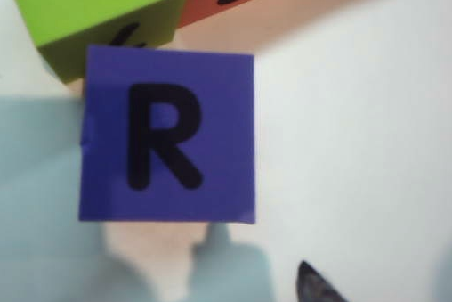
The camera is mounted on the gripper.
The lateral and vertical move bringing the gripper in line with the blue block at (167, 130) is one centimetre right and two centimetres up.
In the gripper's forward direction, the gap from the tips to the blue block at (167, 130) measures four centimetres.
